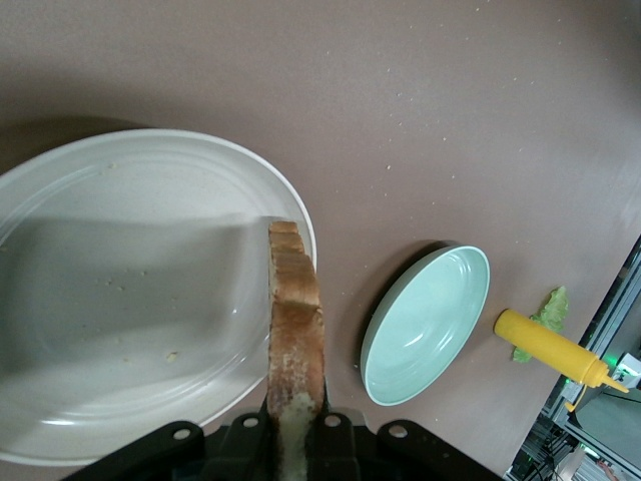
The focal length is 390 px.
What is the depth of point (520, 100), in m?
0.400
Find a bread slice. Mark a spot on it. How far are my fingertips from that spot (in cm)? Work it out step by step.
Where the fingertips would meet: at (299, 391), depth ≈ 16.4 cm
Bread slice: at (296, 333), depth ≈ 12.1 cm
Ahead = object depth − fingertip depth = 12.1 − 16.4 = -4.3 cm
Right of the fingertips ≈ 0.2 cm
Down from the fingertips ≈ -3.5 cm
Total distance = √(ahead² + right² + down²) = √((-4.3)² + 0.2² + (-3.5)²) = 5.5 cm
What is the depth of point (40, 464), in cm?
20.3
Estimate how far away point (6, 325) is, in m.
0.179
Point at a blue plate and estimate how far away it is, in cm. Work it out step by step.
Location: (426, 316)
Edges: (372, 398), (473, 246)
Size in the image = √((473 − 372)² + (398 − 246)²) = 182 px
Real size ≈ 19.6 cm
Distance from the camera = focal length × real size ÷ size in the image = 390 × 19.6 ÷ 182 = 42.0 cm
